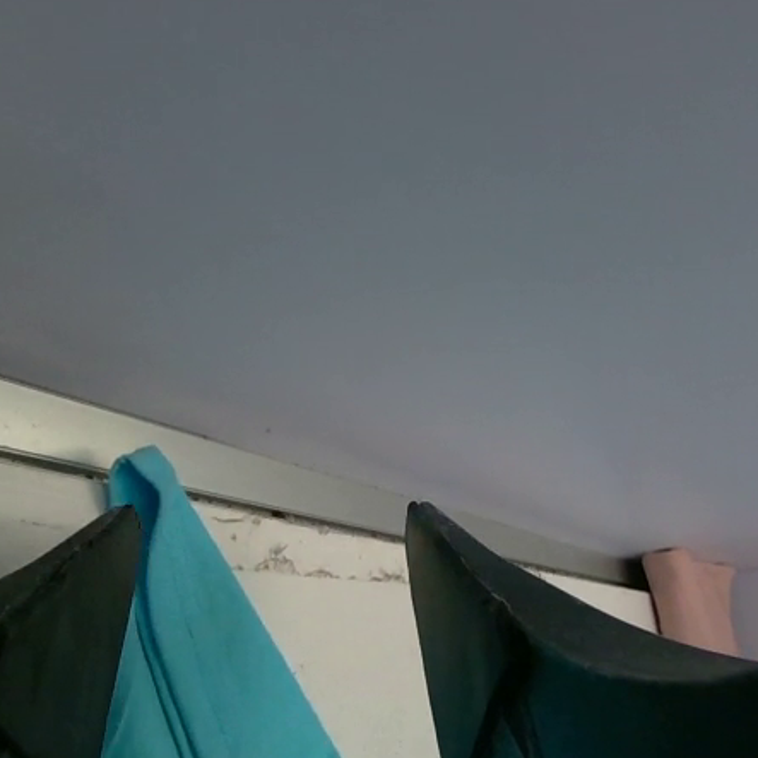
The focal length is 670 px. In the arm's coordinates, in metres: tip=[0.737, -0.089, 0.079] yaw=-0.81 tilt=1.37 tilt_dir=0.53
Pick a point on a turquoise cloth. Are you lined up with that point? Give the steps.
Turquoise cloth: at (214, 728)
Spot straight below the gripper: (116, 551)
Error right in the image: about 0.034 m
Error up in the image: about -0.045 m
Image right, in the arm's axes = (cos(yaw), sin(yaw)) = (cos(-0.81), sin(-0.81)) = (0.689, -0.724)
Image up, in the arm's axes = (-sin(yaw), cos(yaw)) = (0.724, 0.689)
Move = error right * image right + error up * image up = 0.034 * (0.689, -0.724) + (-0.045) * (0.724, 0.689) = (-0.009, -0.056) m
Target = tip + move = (0.737, -0.089) + (-0.009, -0.056) = (0.728, -0.145) m
Length of the move = sqrt((-0.009)^2 + (-0.056)^2) = 0.057 m
Lined up (within 0.02 m)? 0.057 >= 0.02, so no
